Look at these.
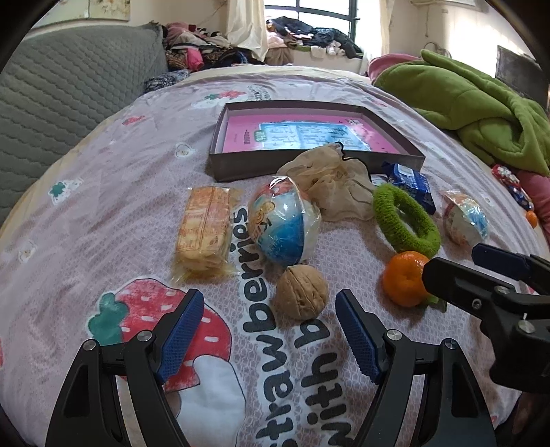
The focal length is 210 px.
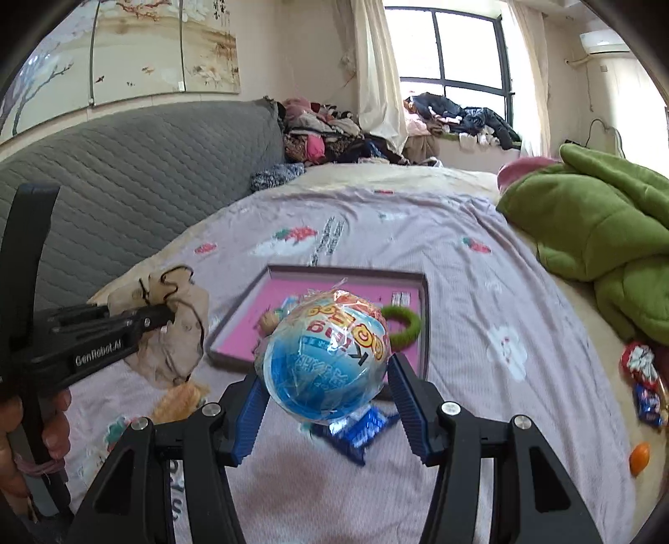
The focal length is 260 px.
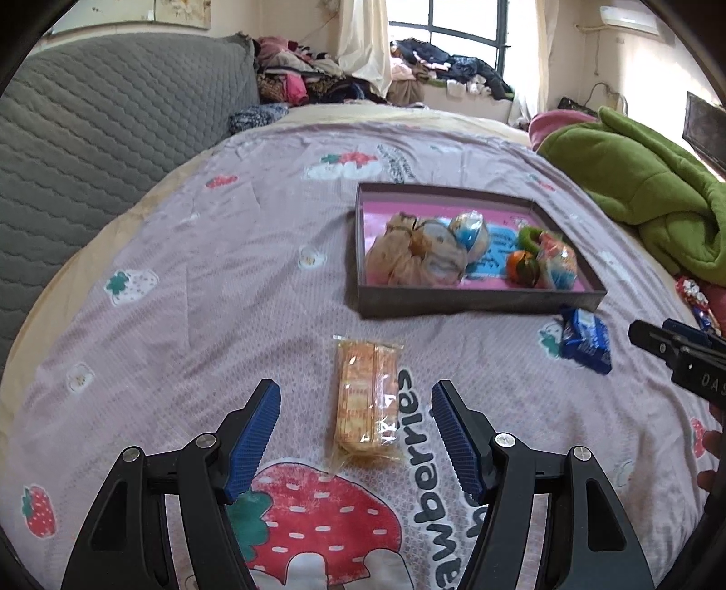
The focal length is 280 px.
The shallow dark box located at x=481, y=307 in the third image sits 24.5 cm from the camera.
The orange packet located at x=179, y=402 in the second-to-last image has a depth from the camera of 25.7 cm.
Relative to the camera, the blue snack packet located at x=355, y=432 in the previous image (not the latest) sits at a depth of 21.9 cm.
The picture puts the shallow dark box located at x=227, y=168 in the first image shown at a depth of 22.7 cm.
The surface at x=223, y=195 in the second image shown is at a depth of 108.7 cm.
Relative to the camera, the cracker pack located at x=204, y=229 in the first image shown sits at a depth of 15.1 cm.
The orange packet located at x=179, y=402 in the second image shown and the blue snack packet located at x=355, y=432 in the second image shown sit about 21.5 cm from each other.
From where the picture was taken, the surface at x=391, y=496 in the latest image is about 14.4 cm away.
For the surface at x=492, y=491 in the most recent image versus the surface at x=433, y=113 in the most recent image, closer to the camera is the surface at x=492, y=491 in the most recent image.
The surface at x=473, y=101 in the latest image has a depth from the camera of 199.9 cm.
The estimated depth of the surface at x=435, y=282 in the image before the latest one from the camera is 43.7 cm.
